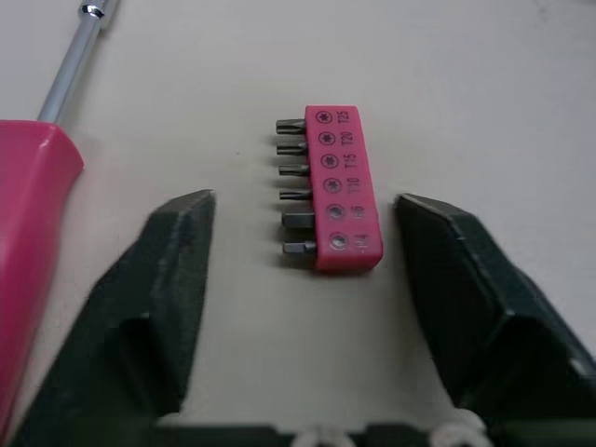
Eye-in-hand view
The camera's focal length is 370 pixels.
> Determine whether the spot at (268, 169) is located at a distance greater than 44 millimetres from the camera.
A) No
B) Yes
B) Yes
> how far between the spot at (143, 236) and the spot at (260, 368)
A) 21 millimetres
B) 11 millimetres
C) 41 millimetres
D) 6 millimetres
C) 41 millimetres
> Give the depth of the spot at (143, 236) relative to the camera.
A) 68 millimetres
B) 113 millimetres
A) 68 millimetres
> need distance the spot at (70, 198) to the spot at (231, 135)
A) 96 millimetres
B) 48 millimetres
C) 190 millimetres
B) 48 millimetres
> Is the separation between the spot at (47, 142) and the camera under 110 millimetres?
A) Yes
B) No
A) Yes
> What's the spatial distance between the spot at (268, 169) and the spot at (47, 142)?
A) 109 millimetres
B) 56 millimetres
B) 56 millimetres
